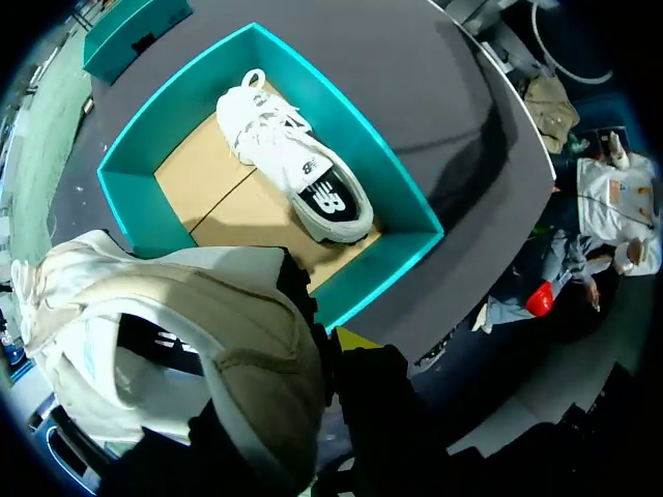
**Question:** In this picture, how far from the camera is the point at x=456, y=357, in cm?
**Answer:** 137.9

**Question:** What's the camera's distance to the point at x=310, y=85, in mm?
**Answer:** 211

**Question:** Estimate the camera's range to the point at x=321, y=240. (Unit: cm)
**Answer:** 33.7

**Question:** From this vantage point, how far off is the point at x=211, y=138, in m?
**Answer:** 0.304

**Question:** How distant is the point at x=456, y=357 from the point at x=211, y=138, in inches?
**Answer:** 77.8

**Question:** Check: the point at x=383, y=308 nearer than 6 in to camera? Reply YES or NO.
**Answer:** NO

